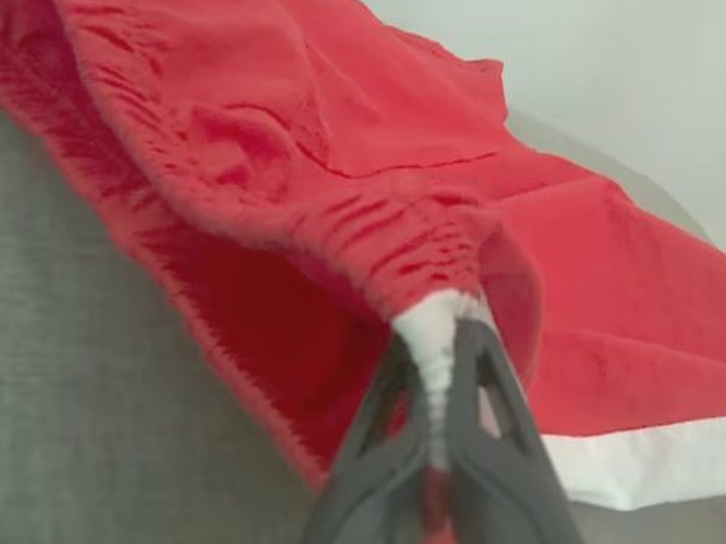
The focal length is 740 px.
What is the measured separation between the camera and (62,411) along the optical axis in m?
0.142

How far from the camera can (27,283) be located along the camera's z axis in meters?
0.154

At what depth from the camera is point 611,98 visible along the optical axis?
26.81 inches

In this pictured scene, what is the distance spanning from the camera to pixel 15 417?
5.32 inches

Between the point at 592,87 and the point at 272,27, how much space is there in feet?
1.768

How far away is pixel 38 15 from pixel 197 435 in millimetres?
107

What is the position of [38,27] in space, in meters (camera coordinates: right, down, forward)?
(-0.076, -0.058, 0.183)

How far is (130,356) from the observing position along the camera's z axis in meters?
0.158

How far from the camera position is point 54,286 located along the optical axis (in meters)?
0.158

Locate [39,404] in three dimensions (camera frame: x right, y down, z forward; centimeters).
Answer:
(-5.9, 2.5, 13.9)

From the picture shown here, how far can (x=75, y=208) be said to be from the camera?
175mm

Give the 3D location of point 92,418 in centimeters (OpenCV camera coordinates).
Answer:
(-5.2, 2.9, 14.4)

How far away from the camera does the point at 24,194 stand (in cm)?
16.8

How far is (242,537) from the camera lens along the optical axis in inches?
5.87
